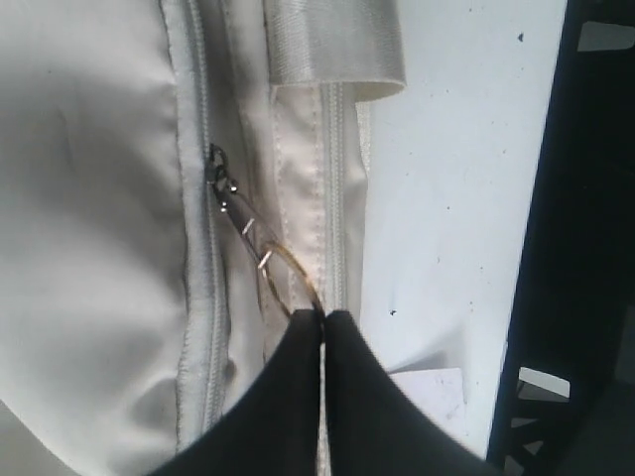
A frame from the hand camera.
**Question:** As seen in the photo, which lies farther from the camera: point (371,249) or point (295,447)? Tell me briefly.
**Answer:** As for point (371,249) and point (295,447), the farther away is point (371,249).

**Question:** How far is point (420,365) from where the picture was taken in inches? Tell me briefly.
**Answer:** The camera sees point (420,365) at a depth of 11.7 inches.

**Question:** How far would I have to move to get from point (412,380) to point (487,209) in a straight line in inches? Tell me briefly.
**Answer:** A straight line from point (412,380) to point (487,209) would be 4.4 inches long.

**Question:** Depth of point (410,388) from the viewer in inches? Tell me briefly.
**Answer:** Point (410,388) is at a depth of 11.9 inches.

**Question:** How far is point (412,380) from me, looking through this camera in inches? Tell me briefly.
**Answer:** The distance between the lens and point (412,380) is 11.7 inches.

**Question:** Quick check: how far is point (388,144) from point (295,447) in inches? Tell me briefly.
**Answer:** Point (388,144) and point (295,447) are 9.0 inches apart.

